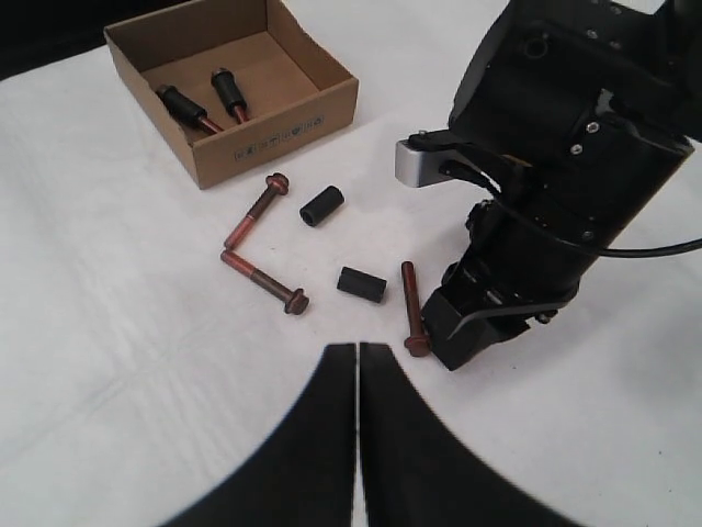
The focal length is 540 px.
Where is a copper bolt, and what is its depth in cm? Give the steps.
Pixel: (276, 181)
Edges: (227, 237), (285, 177)
Span in the image = √((285 − 227)² + (237 − 177)²) = 83 px
Physical span ≈ 6.8 cm
Depth = focal length × physical span ÷ span in the image = 540 × 6.8 ÷ 83 = 44.2 cm
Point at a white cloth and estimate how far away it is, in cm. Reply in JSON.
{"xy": [149, 365], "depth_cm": 35.9}
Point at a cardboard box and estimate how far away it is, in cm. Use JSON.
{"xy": [155, 59], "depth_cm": 49.3}
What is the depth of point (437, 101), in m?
0.531
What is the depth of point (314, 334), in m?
0.386
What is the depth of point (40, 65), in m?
0.492
